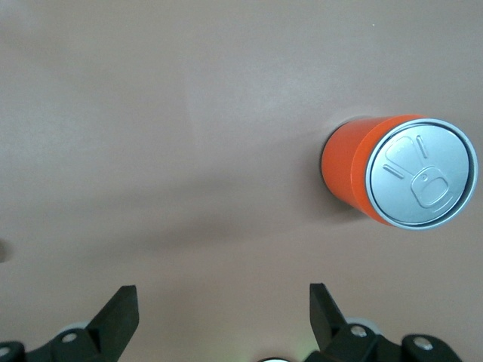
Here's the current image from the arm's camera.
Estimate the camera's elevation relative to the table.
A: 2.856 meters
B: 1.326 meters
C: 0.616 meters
C
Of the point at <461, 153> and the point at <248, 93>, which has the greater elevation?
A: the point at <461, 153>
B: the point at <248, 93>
A
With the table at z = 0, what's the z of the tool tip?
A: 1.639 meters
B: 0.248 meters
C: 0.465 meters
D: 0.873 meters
C
